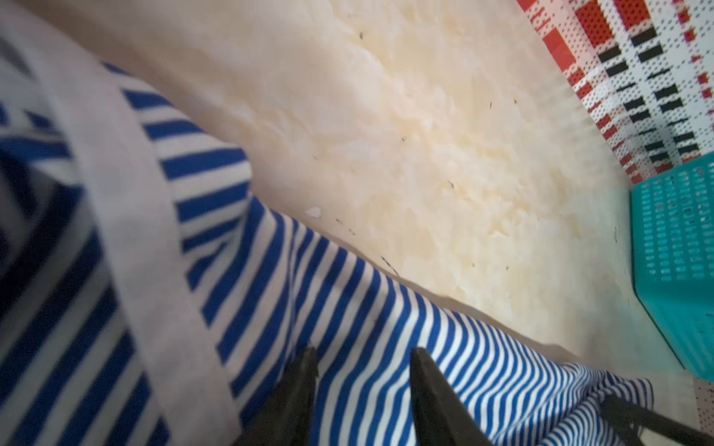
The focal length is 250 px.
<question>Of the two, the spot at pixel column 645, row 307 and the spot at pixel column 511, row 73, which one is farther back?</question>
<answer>The spot at pixel column 645, row 307 is the farther one.</answer>
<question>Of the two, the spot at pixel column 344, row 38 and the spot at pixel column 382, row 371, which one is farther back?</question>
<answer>The spot at pixel column 344, row 38 is the farther one.</answer>
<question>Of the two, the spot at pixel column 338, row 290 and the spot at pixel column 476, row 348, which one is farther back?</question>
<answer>The spot at pixel column 476, row 348 is the farther one.</answer>
